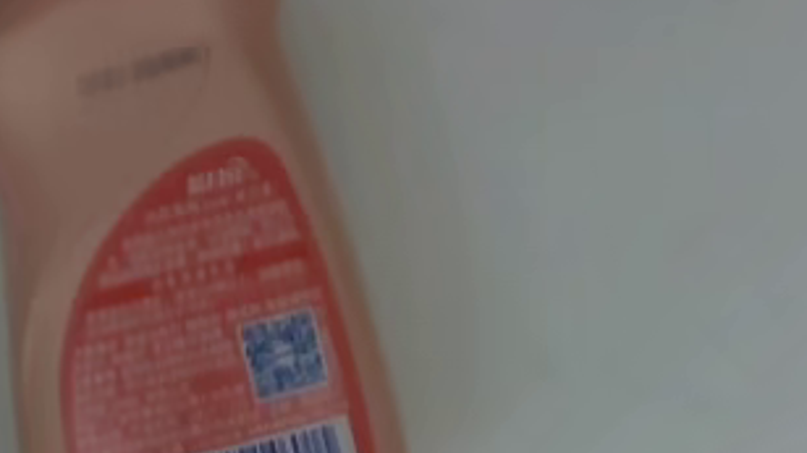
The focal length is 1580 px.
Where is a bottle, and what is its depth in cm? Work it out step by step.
Pixel: (208, 412)
Opposite edges: (1, 222), (310, 138)
Span in the image = sqrt((310 - 1)^2 + (222 - 138)^2) = 320 px
True span ≈ 4.3 cm
Depth = focal length * true span / span in the image = 1580 * 4.3 / 320 = 21.2 cm
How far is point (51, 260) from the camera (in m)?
0.21
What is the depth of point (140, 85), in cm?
20.8
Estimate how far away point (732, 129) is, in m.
0.24
